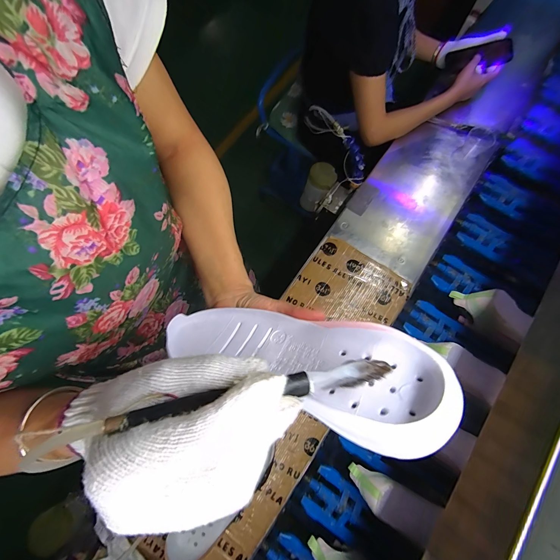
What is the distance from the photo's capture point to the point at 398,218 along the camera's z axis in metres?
0.677

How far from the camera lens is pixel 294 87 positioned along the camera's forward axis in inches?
42.76

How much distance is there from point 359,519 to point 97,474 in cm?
60.8

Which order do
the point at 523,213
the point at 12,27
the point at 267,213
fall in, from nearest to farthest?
the point at 12,27
the point at 523,213
the point at 267,213

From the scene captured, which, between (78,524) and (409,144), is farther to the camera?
(409,144)

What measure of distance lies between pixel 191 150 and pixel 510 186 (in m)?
0.783

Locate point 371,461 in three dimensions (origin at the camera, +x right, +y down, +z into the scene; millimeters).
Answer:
(183, 364, 563)

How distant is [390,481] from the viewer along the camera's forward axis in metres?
0.496

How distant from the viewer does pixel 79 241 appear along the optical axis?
178mm

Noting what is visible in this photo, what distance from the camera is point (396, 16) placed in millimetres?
579

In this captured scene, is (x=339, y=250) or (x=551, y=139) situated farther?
(x=551, y=139)

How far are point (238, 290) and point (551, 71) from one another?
1192mm

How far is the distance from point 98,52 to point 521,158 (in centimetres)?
92.9

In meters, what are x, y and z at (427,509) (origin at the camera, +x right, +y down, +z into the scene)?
(0.260, 0.405, 0.496)

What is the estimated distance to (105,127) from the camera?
0.572 ft

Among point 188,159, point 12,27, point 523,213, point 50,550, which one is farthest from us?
point 523,213

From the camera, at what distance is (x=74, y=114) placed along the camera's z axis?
0.523ft

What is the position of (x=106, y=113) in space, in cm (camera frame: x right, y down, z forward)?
(-10.4, -10.0, 16.9)

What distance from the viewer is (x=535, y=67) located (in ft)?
2.885

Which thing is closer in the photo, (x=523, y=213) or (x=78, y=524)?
(x=78, y=524)

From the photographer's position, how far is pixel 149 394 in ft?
0.522

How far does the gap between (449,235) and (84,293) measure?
752mm

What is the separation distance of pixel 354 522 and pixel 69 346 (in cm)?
59.9
